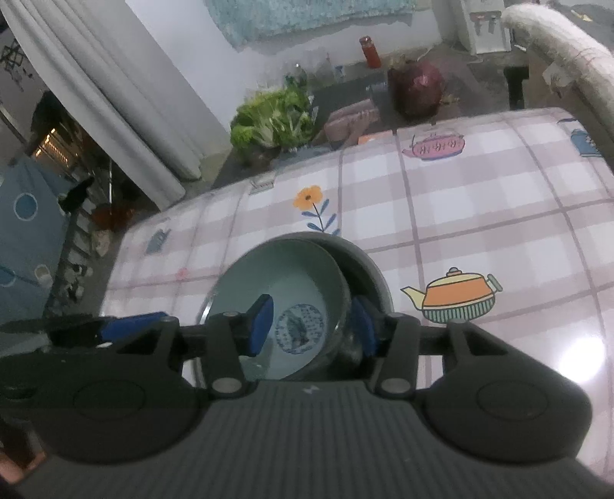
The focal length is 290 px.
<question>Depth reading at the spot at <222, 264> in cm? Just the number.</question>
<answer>34</answer>
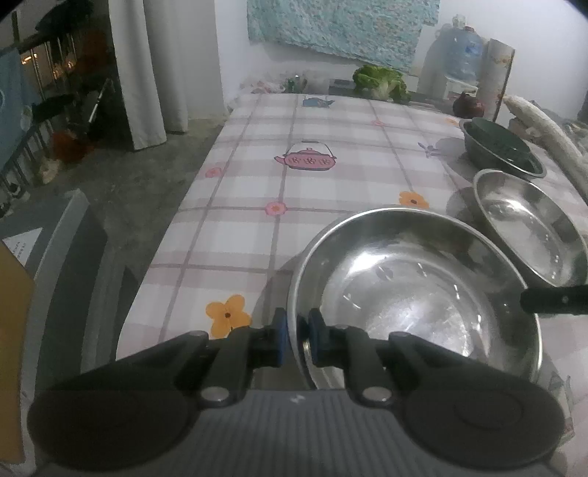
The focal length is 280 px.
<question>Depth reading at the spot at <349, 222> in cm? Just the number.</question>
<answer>19</answer>
